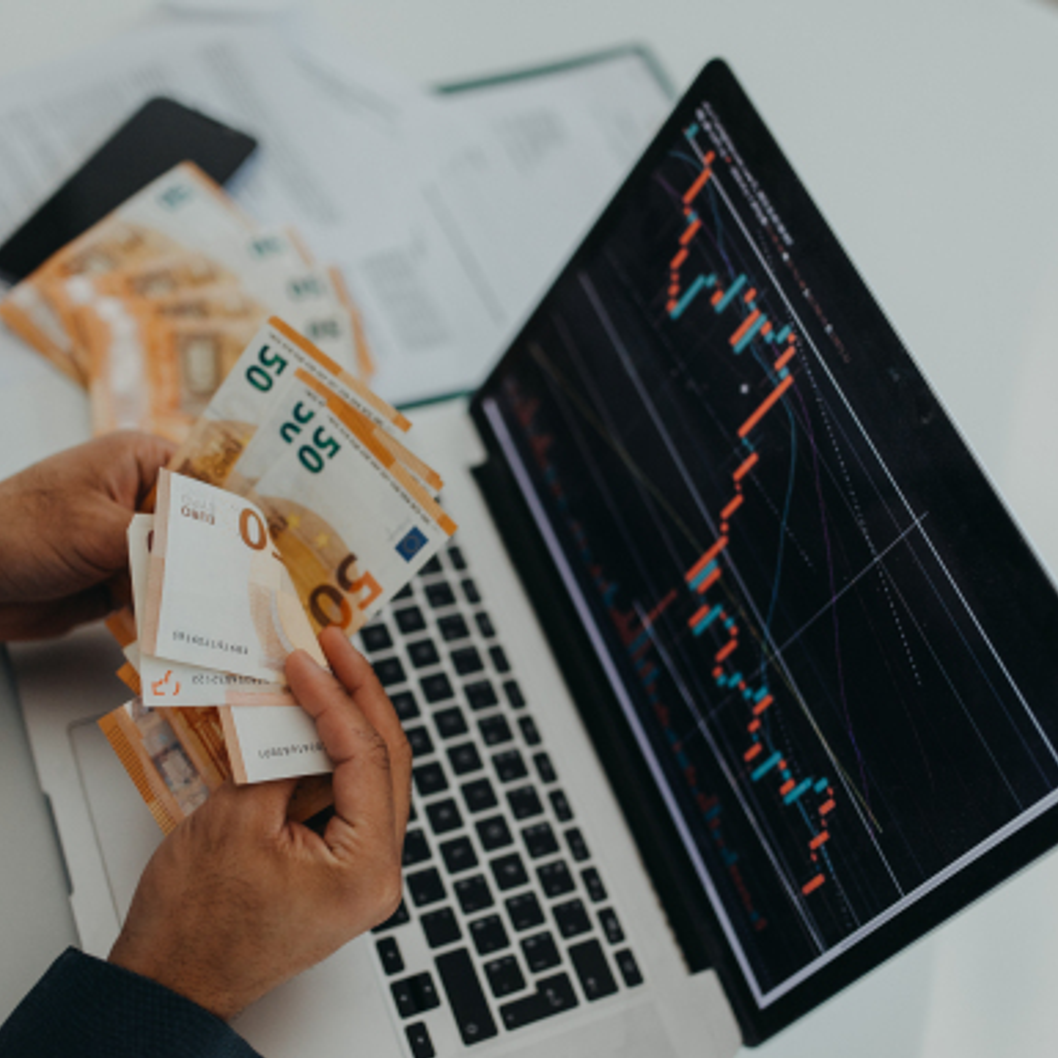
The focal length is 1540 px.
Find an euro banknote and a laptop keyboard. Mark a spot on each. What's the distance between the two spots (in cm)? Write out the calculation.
Euro banknote: at (344, 507), depth ≈ 57.0 cm
Laptop keyboard: at (485, 834), depth ≈ 60.5 cm
Difference in the image plane ≈ 13.7 cm
Depth difference = 60.5 - 57.0 = 3.5 cm
Straight-line distance = √(difference in the image plane² + depth difference²) = √(13.7² + 3.5²) = 14.1 cm
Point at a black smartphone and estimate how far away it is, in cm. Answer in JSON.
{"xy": [122, 177], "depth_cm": 76.1}
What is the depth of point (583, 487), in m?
0.659
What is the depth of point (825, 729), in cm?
54.1
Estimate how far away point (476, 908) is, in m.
0.588
